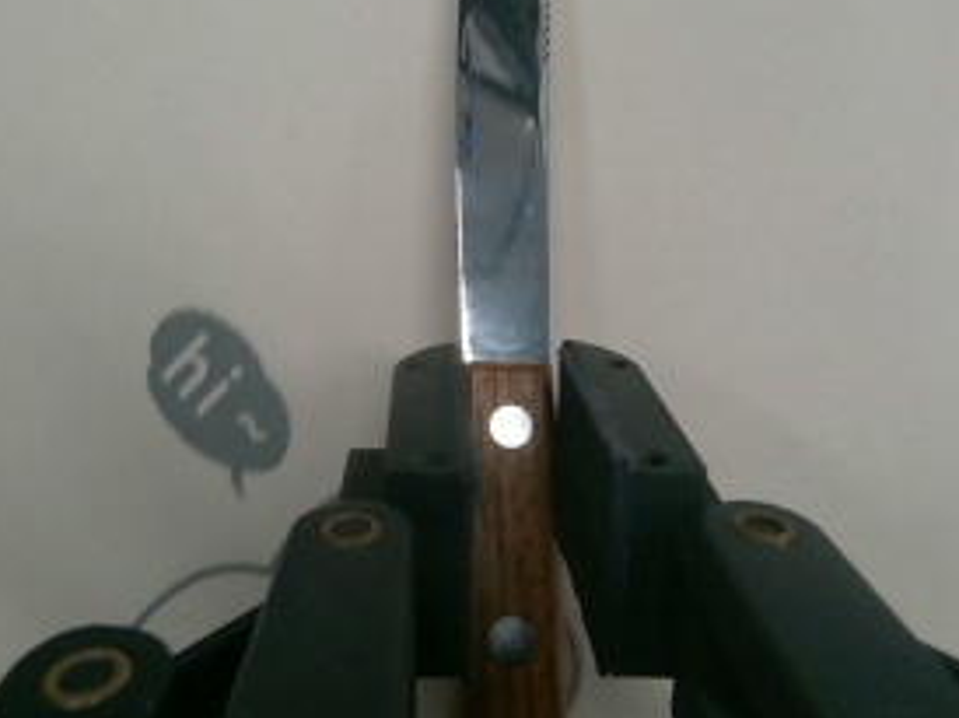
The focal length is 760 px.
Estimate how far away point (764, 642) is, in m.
0.057
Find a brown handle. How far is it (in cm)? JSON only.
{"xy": [509, 702], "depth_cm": 8.3}
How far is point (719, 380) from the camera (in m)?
0.123
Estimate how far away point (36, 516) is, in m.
0.128
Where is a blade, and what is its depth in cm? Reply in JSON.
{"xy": [505, 12], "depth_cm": 11.1}
